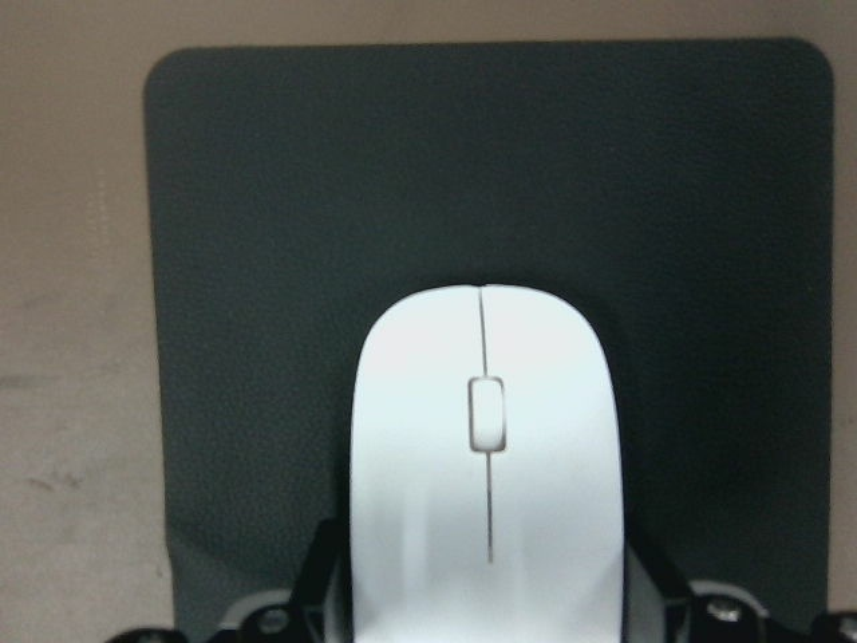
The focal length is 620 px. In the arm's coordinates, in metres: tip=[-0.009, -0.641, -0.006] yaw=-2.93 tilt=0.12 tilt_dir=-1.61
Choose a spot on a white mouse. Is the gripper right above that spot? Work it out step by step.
White mouse: at (485, 470)
Spot straight below the gripper: (477, 545)
Offset right in the image ≈ -0.002 m
Offset up in the image ≈ 0.026 m
Image right, in the arm's axes = (cos(yaw), sin(yaw)) = (cos(-2.93), sin(-2.93)) = (-0.978, -0.210)
Image up, in the arm's axes = (-sin(yaw), cos(yaw)) = (0.210, -0.978)
Move = offset right * image right + offset up * image up = -0.002 * (-0.978, -0.210) + 0.026 * (0.210, -0.978) = (0.007, -0.025) m
New position = tip + move = (-0.009, -0.641) + (0.007, -0.025) = (-0.002, -0.666) m
Distance to move = sqrt(0.007^2 + (-0.025)^2) = 0.026 m
Lined up (within 0.02 m)? 0.026 >= 0.02, so no
